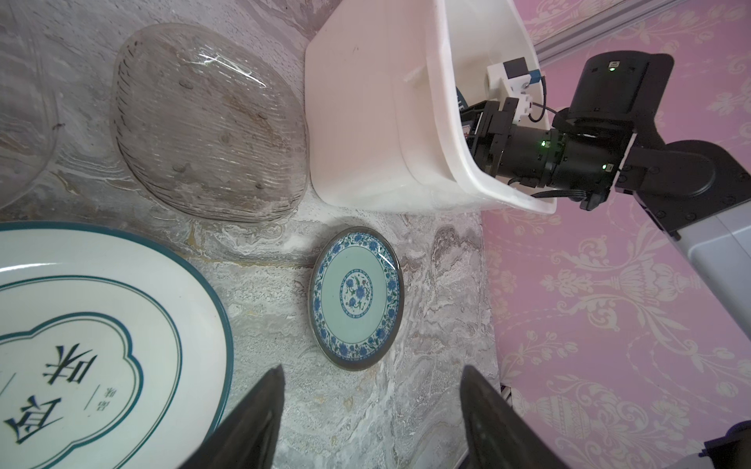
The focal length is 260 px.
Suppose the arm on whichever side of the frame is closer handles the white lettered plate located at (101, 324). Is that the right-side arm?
No.

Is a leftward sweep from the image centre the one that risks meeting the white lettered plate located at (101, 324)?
Yes.

